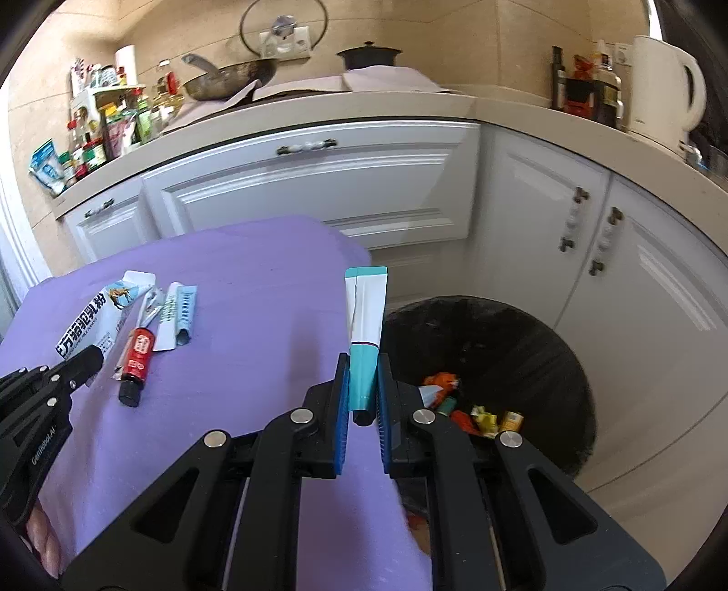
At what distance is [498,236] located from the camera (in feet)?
2.02

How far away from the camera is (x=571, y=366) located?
0.25 m

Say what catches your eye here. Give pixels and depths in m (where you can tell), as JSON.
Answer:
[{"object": "black-lined trash bin", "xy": [536, 335], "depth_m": 0.303}, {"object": "red tube", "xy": [139, 357], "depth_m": 0.174}, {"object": "black pot", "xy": [367, 54], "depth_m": 0.595}, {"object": "white kettle", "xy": [659, 87]}, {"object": "pale blue tube", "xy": [185, 312], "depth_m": 0.220}]

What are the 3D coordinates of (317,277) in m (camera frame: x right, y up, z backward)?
(-0.045, 0.016, -0.266)

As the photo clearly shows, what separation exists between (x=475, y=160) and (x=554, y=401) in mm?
547

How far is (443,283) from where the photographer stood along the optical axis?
0.88 m

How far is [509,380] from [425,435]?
31.4 centimetres

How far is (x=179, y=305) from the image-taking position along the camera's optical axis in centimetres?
22.6

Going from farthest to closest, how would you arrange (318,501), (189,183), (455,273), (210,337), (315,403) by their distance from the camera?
(455,273) > (189,183) > (210,337) > (318,501) > (315,403)

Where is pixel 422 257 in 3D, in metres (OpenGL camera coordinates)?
(0.169, 0.109, -0.799)

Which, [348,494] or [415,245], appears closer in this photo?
[348,494]

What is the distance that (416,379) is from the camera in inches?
15.39

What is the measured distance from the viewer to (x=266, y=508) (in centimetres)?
4.3

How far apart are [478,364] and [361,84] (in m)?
0.61

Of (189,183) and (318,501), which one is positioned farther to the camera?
(189,183)

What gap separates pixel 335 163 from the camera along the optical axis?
53.5 cm

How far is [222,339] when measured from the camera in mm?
209

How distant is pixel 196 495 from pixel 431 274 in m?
0.85
